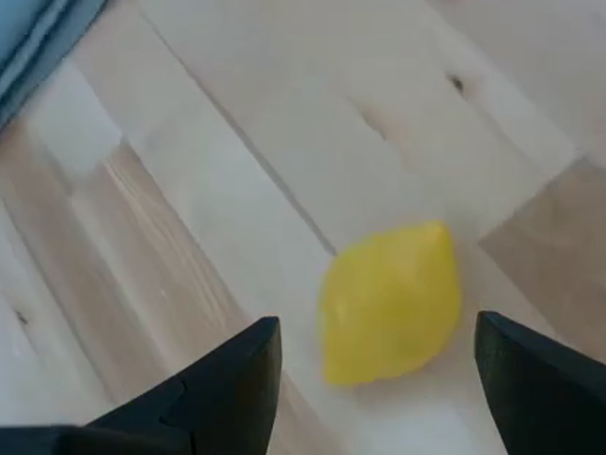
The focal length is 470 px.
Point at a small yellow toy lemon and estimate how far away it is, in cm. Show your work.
Location: (390, 286)
Edge pixels: (377, 235), (398, 375)
Apparent size = sqrt((398 - 377)^2 + (375 - 235)^2) = 142 px
Real size ≈ 4.5 cm
Depth = focal length * real size / apparent size = 470 * 4.5 / 142 = 14.9 cm
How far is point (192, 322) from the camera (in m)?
0.20
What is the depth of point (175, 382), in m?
0.07
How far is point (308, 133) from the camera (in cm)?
19.1
